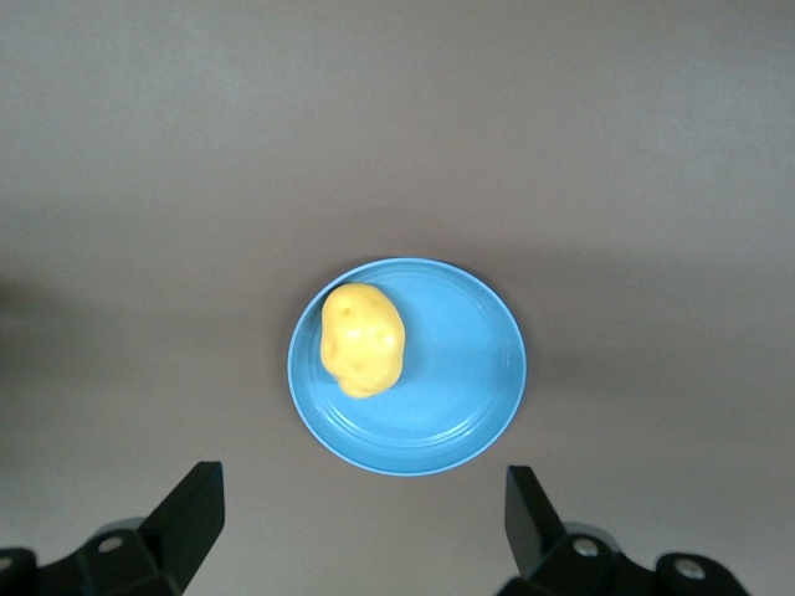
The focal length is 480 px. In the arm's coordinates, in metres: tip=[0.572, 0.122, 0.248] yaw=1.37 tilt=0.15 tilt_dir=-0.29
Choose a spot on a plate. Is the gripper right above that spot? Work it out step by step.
Plate: pixel (480, 374)
Spot straight below the gripper: (387, 302)
Offset right in the image ≈ 0.079 m
Offset up in the image ≈ -0.074 m
Image right, in the arm's axes = (cos(yaw), sin(yaw)) = (cos(1.37), sin(1.37)) = (0.199, 0.980)
Image up, in the arm's axes = (-sin(yaw), cos(yaw)) = (-0.980, 0.199)
Move = offset right × image right + offset up × image up = 0.079 × (0.199, 0.980) + (-0.074) × (-0.980, 0.199) = (0.088, 0.063) m
Target = tip + move = (0.572, 0.122) + (0.088, 0.063) = (0.660, 0.185) m
Distance to move = √(0.088² + 0.063²) = 0.108 m
Lined up (within 0.02 m)? 0.108 ≥ 0.02, so no
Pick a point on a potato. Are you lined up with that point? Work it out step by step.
Potato: pixel (362, 340)
Spot straight below the gripper: (387, 302)
Offset right in the image ≈ -0.019 m
Offset up in the image ≈ -0.025 m
Image right, in the arm's axes = (cos(yaw), sin(yaw)) = (cos(1.37), sin(1.37)) = (0.199, 0.980)
Image up, in the arm's axes = (-sin(yaw), cos(yaw)) = (-0.980, 0.199)
Move = offset right × image right + offset up × image up = -0.019 × (0.199, 0.980) + (-0.025) × (-0.980, 0.199) = (0.021, -0.024) m
Target = tip + move = (0.572, 0.122) + (0.021, -0.024) = (0.593, 0.098) m
Distance to move = √(0.021² + (-0.024)²) = 0.032 m
Lined up (within 0.02 m)? 0.032 ≥ 0.02, so no
